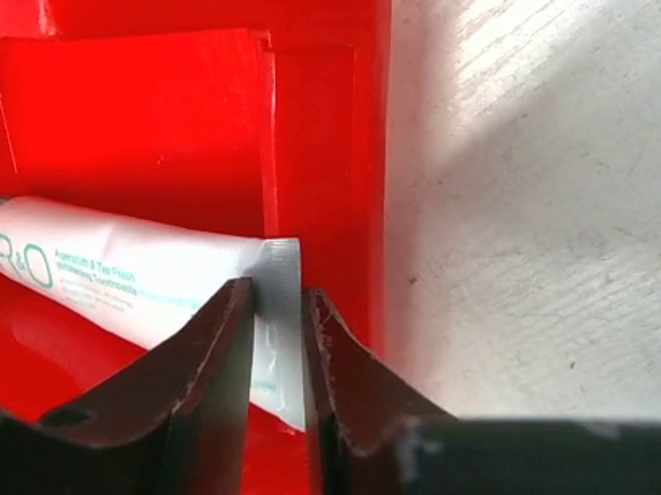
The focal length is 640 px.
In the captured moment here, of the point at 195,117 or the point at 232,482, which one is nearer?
the point at 232,482

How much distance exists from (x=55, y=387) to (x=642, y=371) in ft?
0.528

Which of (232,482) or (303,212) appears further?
(303,212)

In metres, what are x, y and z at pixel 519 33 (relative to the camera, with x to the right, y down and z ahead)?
(0.042, -0.048, 0.141)

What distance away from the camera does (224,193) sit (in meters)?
0.195

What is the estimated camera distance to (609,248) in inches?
6.00

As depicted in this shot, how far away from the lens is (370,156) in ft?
0.423

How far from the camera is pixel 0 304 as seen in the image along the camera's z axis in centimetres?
22.2

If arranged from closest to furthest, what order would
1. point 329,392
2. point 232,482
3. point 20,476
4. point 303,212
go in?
point 20,476, point 329,392, point 232,482, point 303,212

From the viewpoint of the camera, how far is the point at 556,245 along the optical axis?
0.158m

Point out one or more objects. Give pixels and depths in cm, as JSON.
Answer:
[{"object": "white toothpaste tube", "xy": [107, 274], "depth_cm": 17.4}, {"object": "red bin", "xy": [140, 104], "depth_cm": 19.8}]

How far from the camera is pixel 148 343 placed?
0.178 m

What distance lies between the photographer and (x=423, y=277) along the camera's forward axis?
0.591 feet

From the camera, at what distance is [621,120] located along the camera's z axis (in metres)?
0.139

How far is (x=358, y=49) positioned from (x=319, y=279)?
0.049 metres

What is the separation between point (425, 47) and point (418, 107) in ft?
0.048

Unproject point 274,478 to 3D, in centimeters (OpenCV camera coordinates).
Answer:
(-1.4, 5.8, 16.2)

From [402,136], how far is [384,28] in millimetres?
48
